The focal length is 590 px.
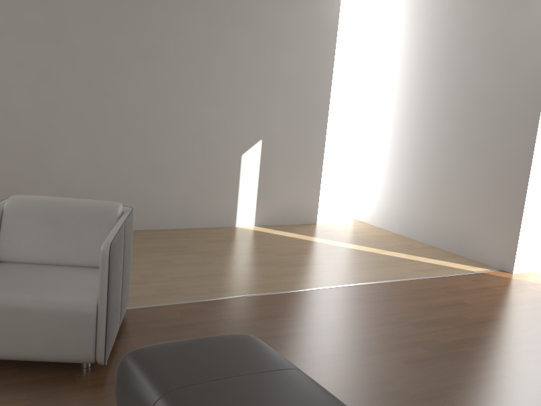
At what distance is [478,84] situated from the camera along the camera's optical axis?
18.9 ft

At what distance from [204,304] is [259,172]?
2618mm

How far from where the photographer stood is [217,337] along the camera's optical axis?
258 centimetres

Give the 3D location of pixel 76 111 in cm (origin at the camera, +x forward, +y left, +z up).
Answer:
(523, 172, 81)

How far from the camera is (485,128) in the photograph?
225 inches

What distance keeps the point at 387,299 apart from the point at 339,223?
105 inches

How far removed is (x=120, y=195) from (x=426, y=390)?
11.6ft

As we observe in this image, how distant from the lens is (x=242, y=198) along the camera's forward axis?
247 inches

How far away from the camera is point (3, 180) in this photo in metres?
5.03

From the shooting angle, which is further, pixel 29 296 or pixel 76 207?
pixel 76 207

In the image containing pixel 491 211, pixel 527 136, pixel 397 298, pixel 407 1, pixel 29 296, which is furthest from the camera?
pixel 407 1

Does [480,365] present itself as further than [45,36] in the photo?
No

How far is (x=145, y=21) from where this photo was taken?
539cm

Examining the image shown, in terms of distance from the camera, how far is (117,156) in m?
5.51

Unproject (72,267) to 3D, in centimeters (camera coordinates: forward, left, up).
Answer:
(325, 110, -36)

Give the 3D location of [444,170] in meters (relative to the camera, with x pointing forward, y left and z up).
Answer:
(6.14, -1.78, 0.33)

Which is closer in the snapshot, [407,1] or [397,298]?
[397,298]

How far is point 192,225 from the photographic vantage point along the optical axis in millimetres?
6041

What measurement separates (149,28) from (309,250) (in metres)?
2.53

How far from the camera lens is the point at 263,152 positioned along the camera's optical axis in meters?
6.31

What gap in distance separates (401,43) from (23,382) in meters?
5.39

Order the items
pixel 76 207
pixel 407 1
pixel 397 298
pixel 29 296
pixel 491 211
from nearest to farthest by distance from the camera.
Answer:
pixel 29 296
pixel 76 207
pixel 397 298
pixel 491 211
pixel 407 1

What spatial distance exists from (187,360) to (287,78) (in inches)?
175
